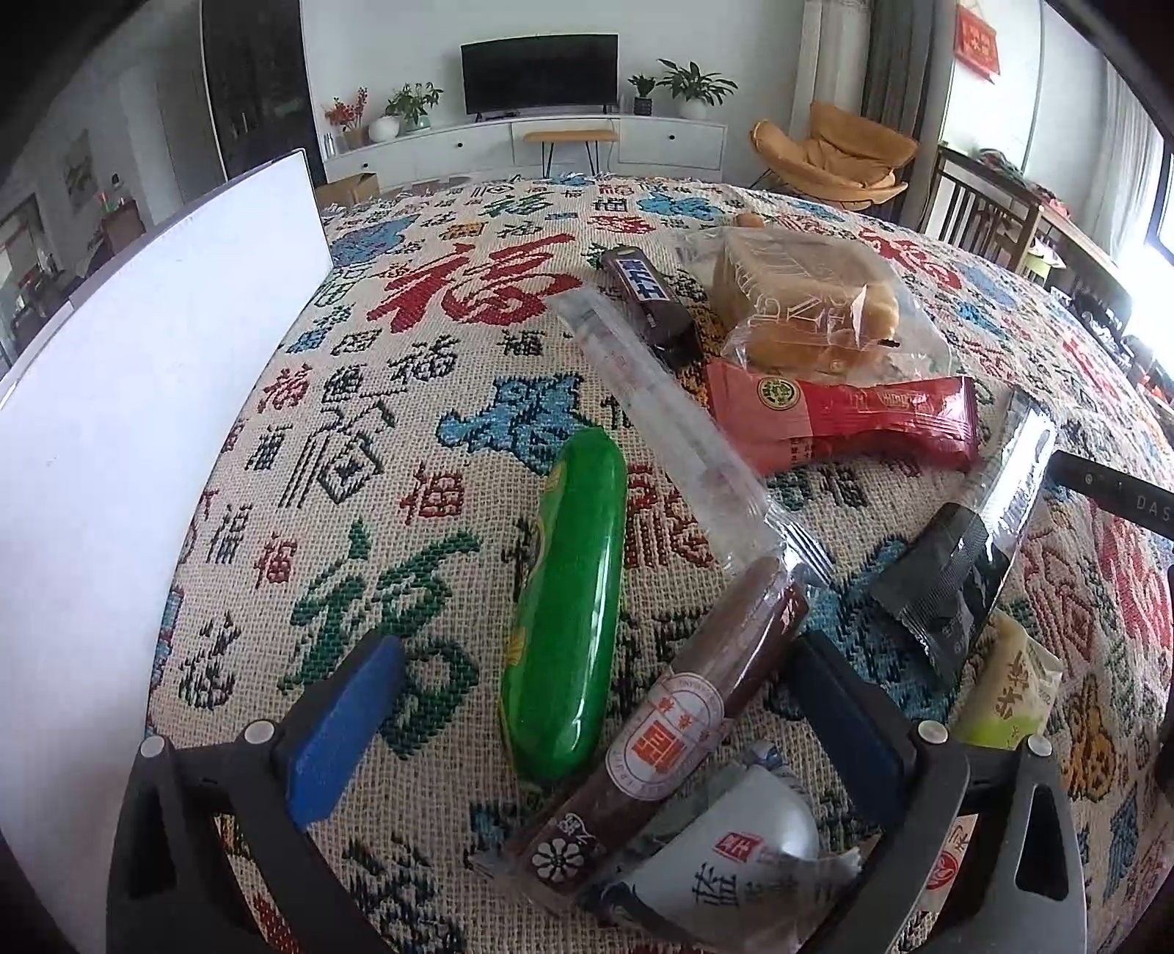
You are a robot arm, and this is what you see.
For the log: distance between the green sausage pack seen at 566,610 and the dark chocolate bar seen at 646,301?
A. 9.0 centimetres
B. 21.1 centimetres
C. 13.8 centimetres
C
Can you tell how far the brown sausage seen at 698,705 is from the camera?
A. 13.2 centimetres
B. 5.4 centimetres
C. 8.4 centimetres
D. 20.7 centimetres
C
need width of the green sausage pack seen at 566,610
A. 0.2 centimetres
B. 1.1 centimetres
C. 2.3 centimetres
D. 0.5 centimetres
C
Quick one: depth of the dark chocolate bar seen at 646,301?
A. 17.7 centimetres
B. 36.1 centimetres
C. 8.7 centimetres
A
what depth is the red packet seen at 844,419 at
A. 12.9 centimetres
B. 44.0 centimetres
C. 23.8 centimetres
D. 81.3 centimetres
A
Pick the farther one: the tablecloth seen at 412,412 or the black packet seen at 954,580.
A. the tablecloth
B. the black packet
A
